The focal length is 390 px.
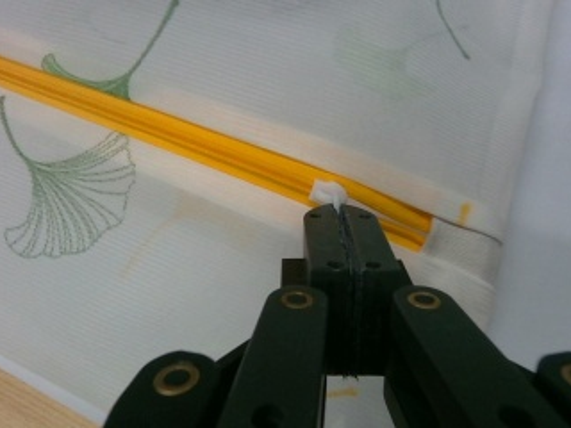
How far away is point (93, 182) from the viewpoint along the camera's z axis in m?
0.160

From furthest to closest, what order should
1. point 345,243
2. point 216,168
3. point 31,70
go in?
point 31,70
point 216,168
point 345,243

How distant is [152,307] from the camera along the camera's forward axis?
0.135m

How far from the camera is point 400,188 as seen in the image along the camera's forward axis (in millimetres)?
126

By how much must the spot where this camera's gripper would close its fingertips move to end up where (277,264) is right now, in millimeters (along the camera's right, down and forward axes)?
(-16, 10, 17)

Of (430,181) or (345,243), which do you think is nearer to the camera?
(345,243)

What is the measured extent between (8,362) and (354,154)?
159 mm

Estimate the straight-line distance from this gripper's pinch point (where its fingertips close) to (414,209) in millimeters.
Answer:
30

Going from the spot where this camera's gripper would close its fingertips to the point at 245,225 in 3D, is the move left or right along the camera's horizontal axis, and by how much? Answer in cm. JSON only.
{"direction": "left", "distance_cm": 2.8}

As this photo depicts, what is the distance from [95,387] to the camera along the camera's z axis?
14.8 cm

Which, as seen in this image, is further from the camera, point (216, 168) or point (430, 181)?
point (216, 168)

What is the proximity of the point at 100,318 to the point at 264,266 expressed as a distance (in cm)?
7.1

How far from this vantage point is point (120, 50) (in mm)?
177

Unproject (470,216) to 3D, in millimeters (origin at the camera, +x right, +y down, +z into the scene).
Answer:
(59, 1, 121)

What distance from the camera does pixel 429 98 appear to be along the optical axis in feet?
0.478

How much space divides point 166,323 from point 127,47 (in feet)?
0.409

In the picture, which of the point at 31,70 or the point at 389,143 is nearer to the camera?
the point at 389,143

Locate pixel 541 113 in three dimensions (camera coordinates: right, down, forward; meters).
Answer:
(0.095, -0.038, 0.139)

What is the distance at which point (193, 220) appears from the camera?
0.144 metres

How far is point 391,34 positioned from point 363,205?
0.260 feet

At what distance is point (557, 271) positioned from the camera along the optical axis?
0.120 metres

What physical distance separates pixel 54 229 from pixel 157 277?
2.06 inches

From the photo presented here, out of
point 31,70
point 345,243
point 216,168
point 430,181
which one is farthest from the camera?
point 31,70

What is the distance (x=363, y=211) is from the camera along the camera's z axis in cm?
10.2

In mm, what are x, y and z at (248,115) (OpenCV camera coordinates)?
(-15, -40, 157)

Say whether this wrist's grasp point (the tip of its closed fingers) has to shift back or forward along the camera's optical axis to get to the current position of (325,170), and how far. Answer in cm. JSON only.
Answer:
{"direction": "forward", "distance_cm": 2.5}

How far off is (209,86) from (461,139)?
4.08 inches
